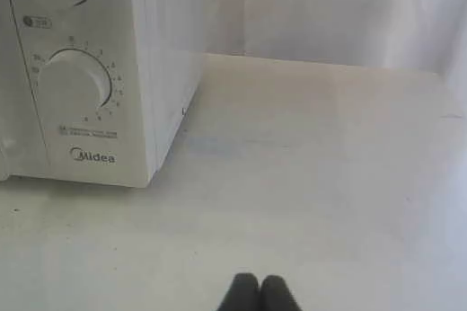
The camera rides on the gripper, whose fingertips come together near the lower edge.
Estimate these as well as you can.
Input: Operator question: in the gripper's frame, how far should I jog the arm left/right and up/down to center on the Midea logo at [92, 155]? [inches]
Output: left by 5.1 in and down by 1.1 in
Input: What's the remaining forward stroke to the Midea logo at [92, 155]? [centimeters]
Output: ~24.5 cm
